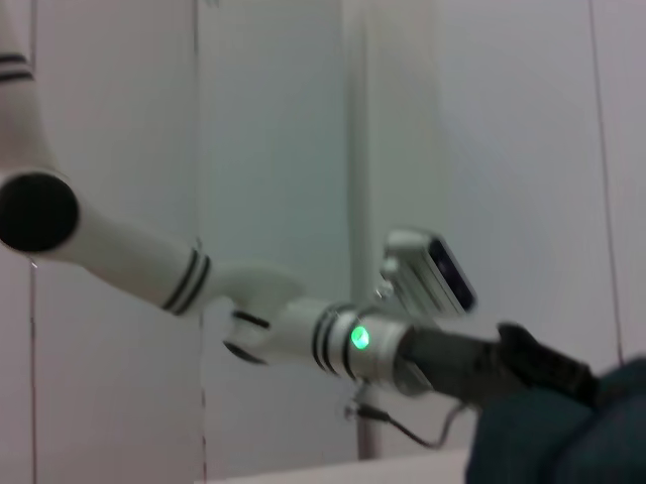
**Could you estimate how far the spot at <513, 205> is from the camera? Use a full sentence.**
The distance from the camera to the spot at <513, 205> comes out to 0.91 m.

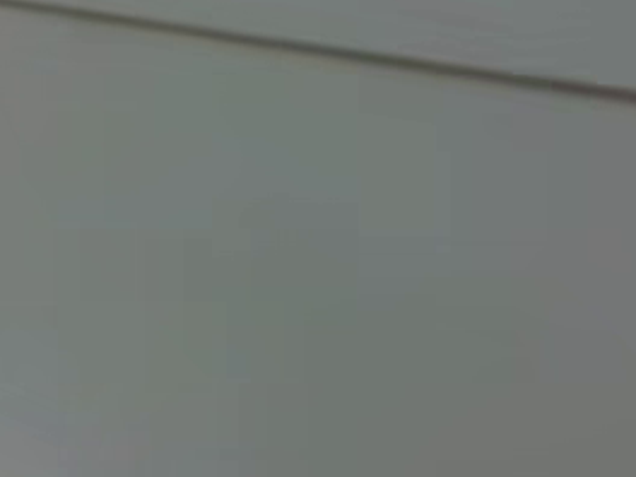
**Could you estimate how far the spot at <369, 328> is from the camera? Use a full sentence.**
The distance from the camera to the spot at <369, 328> comes out to 0.52 m.

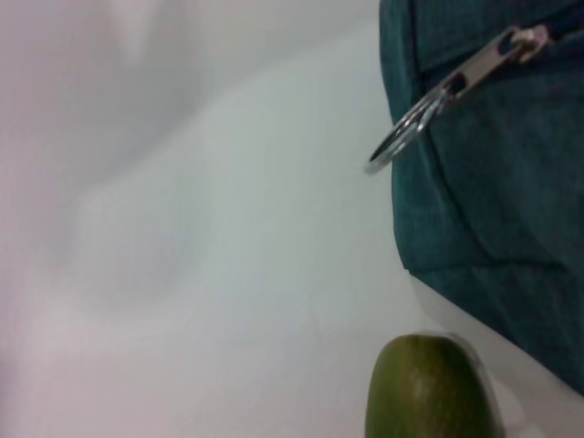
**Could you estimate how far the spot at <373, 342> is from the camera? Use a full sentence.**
The distance from the camera to the spot at <373, 342> comes out to 0.24 m.

